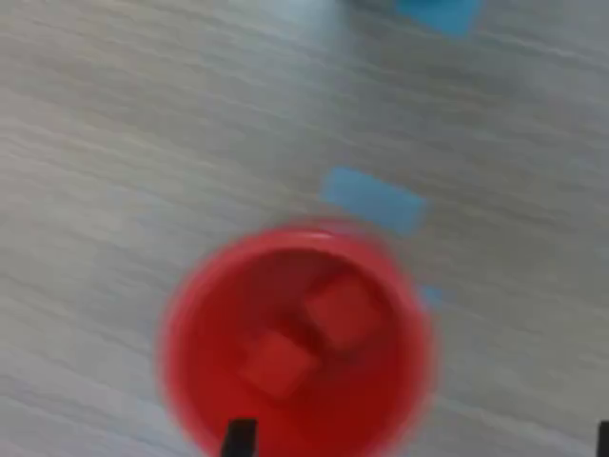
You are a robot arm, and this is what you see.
> Distance of the point at (x=507, y=27) from the lens (meters)? A rough figure will do. Reply in plain English.
Roughly 0.24 m from the viewpoint.
> Work out how far the point at (x=14, y=38) is from the point at (x=275, y=329). (in meters) A rough figure will do. Reply in plain English.
Just about 0.18 m.
> Depth reading at the point at (x=200, y=407) (meters)? A rough figure will do. Reply in plain English.
I'd estimate 0.22 m.
> How far do you reckon the point at (x=200, y=407) is from the point at (x=507, y=27) (meters)? A rough figure will do. Reply in plain English.
It comes to 0.19 m.
